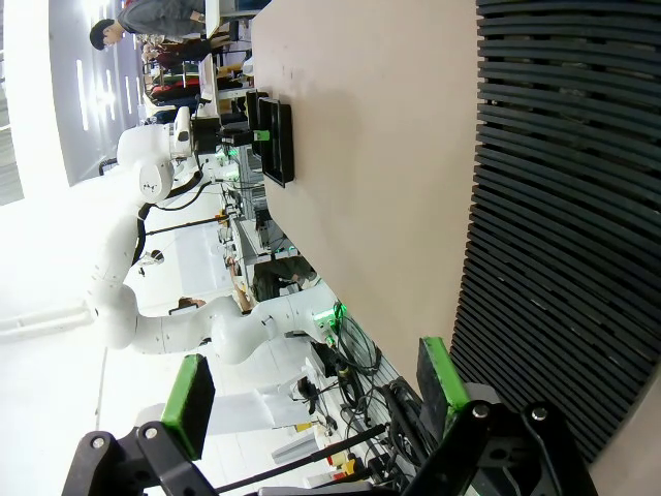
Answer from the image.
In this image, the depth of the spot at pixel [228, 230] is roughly 2.735 m.
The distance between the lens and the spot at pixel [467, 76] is 0.269 m.
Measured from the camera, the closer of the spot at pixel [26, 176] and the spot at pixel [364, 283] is the spot at pixel [364, 283].
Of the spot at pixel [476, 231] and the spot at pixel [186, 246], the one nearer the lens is the spot at pixel [476, 231].
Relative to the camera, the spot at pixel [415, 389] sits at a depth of 0.485 m.
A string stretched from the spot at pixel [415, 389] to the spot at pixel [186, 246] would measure 2.475 m.
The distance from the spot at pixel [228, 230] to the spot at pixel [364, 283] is 2.328 m.
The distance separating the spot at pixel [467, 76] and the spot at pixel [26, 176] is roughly 4.231 m.
